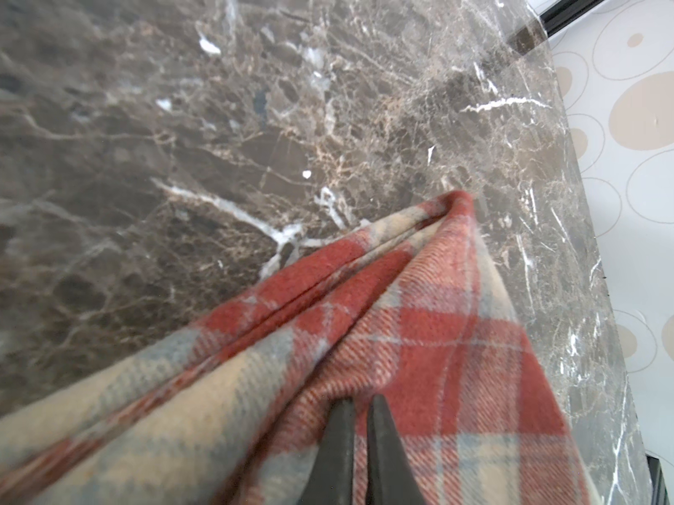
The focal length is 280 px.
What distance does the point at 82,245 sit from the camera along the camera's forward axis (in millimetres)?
84

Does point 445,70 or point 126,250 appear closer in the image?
point 126,250

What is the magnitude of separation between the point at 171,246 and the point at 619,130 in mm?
647

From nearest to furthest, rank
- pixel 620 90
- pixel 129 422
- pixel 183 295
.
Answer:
pixel 129 422, pixel 183 295, pixel 620 90

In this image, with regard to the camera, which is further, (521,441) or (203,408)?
(521,441)

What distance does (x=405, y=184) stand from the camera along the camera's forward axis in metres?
0.168

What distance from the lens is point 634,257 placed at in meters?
0.428

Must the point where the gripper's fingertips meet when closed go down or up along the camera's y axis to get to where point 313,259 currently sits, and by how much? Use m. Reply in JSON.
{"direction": "up", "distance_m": 0.048}

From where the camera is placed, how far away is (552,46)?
49.5 cm

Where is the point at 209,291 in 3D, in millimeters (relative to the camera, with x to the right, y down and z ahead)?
(-43, 12, 100)

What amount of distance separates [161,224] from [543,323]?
11.89 inches

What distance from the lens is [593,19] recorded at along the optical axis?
445 millimetres

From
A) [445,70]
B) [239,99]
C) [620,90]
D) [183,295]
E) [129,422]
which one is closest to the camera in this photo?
[129,422]

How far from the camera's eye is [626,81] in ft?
1.377

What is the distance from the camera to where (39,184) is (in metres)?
0.082

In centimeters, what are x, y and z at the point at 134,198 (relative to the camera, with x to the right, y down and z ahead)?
(-6.2, -1.6, 9.3)

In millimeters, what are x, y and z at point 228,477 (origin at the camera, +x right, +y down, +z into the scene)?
(-28, 55, 76)

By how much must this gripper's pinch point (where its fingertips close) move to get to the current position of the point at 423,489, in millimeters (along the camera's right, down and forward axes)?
(28, 37, 16)

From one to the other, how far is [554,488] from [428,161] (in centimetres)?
18.1

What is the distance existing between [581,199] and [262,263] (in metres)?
0.494

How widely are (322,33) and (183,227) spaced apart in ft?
0.396

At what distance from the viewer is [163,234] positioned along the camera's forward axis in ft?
0.313

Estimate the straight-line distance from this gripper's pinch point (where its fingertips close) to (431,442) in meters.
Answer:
0.045

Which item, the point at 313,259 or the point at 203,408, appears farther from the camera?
the point at 313,259

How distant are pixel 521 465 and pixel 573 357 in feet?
0.716

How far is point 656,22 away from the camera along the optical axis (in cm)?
38.9

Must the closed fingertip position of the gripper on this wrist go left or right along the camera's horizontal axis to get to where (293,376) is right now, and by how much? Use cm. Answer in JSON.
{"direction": "left", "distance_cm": 2.0}
